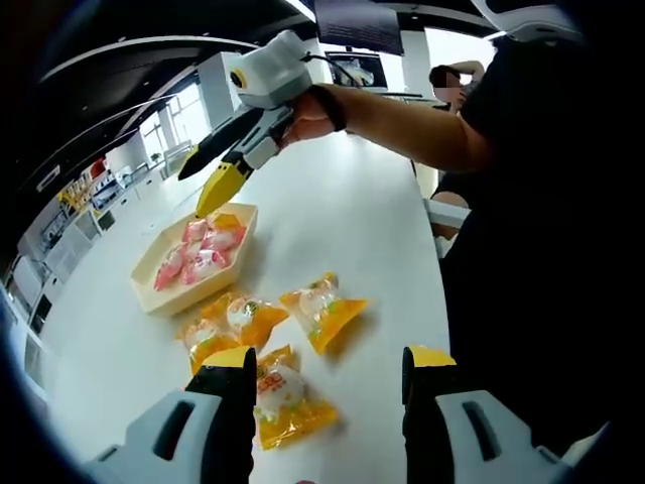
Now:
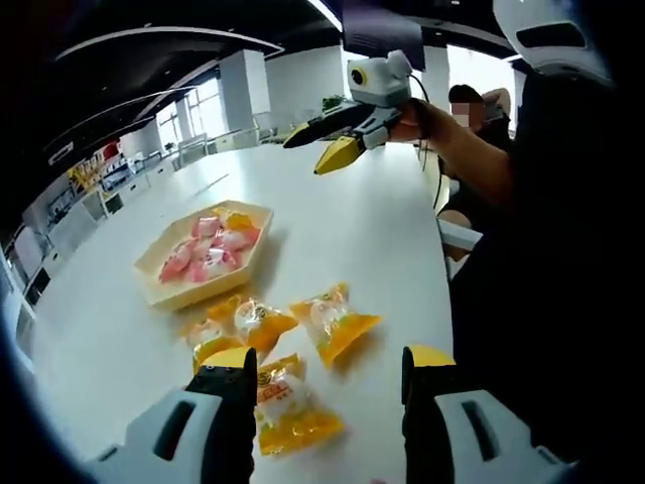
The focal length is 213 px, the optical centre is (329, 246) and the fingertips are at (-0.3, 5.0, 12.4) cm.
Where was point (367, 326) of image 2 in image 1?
[356, 310]
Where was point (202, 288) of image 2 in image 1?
[194, 290]
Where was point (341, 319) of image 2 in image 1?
[329, 306]
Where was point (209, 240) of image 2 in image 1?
[198, 243]
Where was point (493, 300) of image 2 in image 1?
[487, 276]
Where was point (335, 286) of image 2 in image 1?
[323, 275]
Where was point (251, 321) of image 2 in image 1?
[243, 316]
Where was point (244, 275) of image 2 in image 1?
[233, 272]
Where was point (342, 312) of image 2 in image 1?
[329, 298]
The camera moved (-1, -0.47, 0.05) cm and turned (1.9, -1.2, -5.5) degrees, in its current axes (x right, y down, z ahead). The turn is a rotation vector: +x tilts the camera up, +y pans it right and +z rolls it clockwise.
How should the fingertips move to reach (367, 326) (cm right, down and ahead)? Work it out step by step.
In image 1: (356, 310)
Lens distortion: too large to triangulate
Depth ≈ 14.2 cm
Right of the camera ≈ 2.7 cm
Down from the camera ≈ 5.6 cm
Offset = (right, down, depth) − fingertips = (2.7, 5.6, 14.2) − (-0.3, 5.0, 12.4) = (3.0, 0.6, 1.8) cm
Is that point where the fingertips would close? no
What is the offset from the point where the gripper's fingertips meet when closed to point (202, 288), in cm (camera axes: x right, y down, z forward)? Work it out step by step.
In image 1: (194, 290)
Lens distortion: too large to triangulate
Depth ≈ 17.1 cm
Right of the camera ≈ -11.9 cm
Down from the camera ≈ 4.0 cm
Offset = (right, down, depth) − fingertips = (-11.9, 4.0, 17.1) − (-0.3, 5.0, 12.4) = (-11.6, -1.0, 4.7) cm
Is that point where the fingertips would close? no
